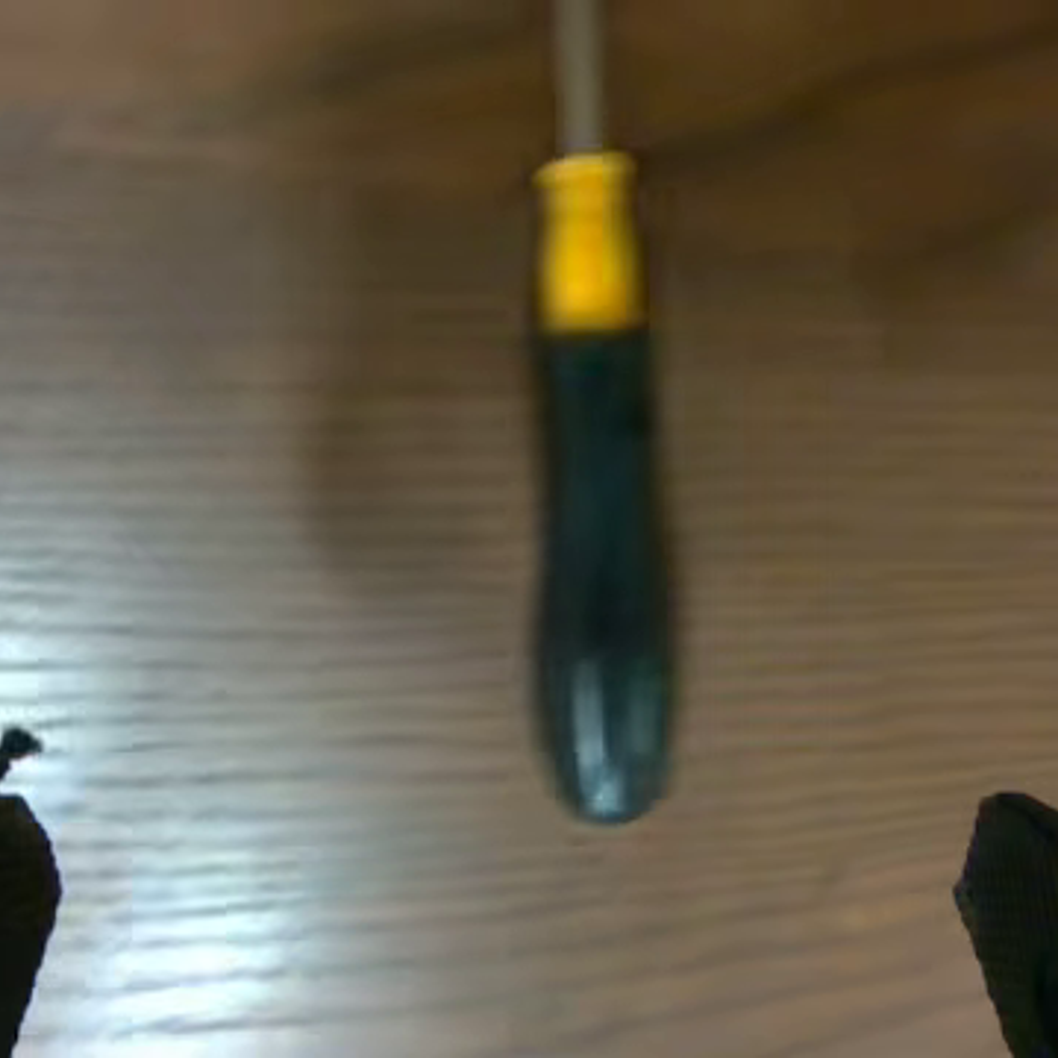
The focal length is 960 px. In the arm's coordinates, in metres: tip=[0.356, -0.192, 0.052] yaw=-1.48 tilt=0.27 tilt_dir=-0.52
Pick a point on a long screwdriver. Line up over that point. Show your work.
Long screwdriver: at (603, 636)
Going straight down, the gripper lands at: (439, 658)
Offset right in the image ≈ 0.024 m
Offset up in the image ≈ 0.008 m
Image right, in the arm's axes = (cos(yaw), sin(yaw)) = (cos(-1.48), sin(-1.48)) = (0.091, -0.996)
Image up, in the arm's axes = (-sin(yaw), cos(yaw)) = (0.996, 0.091)
Move = offset right × image right + offset up × image up = 0.024 × (0.091, -0.996) + 0.008 × (0.996, 0.091) = (0.010, -0.023) m
New position = tip + move = (0.356, -0.192) + (0.010, -0.023) = (0.366, -0.215) m
Length of the move = √(0.010² + (-0.023)²) = 0.025 m
Lined up to begin with (within 0.02 m)? 0.025 ≥ 0.02, so no
